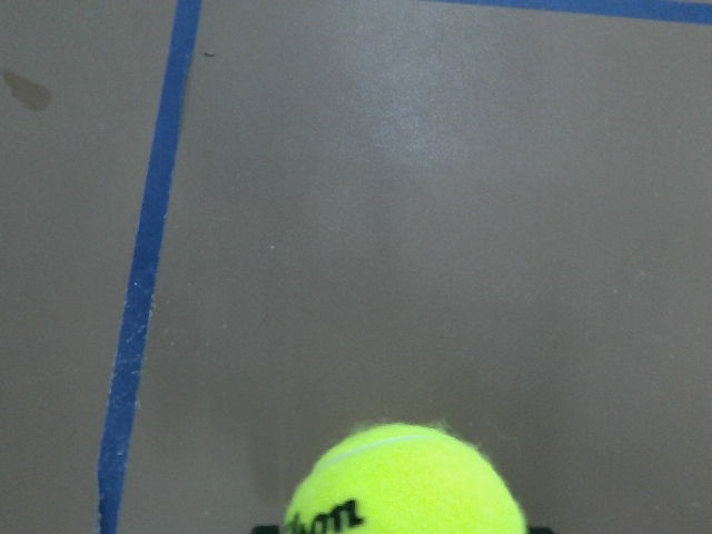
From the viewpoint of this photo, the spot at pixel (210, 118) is 21 cm away.
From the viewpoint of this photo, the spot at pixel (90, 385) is 19 cm away.
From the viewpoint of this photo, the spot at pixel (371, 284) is 20 cm away.
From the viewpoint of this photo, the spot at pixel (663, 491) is 18 cm away.
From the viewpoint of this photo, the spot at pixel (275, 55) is 21 cm away.
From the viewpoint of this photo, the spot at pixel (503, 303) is 20 cm away.
